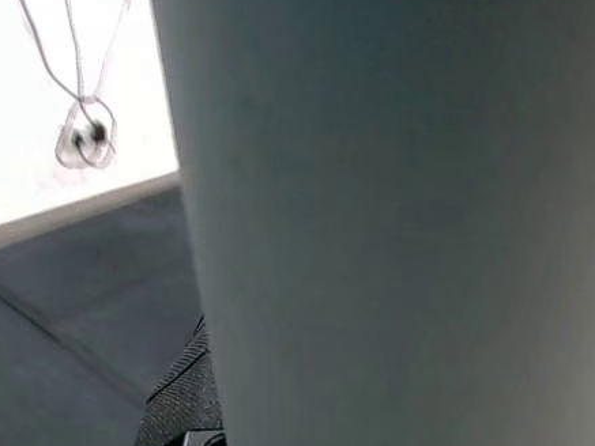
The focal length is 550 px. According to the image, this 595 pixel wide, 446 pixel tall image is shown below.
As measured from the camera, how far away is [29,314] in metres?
0.526

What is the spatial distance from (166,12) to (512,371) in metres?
0.041

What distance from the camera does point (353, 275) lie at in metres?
0.045

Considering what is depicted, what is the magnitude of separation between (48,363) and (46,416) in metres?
0.062

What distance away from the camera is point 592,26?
35 mm

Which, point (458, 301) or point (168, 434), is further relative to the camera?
point (168, 434)

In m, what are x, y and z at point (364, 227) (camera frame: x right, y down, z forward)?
(0.005, 0.000, 0.043)

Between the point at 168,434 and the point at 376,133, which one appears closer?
the point at 376,133

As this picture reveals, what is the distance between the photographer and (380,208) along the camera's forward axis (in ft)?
0.138

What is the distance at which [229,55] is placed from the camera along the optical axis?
0.141 feet

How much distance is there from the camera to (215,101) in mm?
45

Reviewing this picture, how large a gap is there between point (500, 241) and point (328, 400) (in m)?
0.022

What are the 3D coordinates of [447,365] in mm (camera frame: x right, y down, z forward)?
(13, 12, 46)

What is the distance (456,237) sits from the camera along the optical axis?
0.042m

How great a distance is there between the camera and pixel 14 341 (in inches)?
19.29

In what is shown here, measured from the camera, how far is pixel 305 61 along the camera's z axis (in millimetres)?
40

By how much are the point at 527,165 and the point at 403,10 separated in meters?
0.014

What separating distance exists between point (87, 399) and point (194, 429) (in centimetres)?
42.6

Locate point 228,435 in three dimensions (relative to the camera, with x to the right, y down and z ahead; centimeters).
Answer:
(-0.8, 2.4, 6.1)

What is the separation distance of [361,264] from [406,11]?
0.019 m
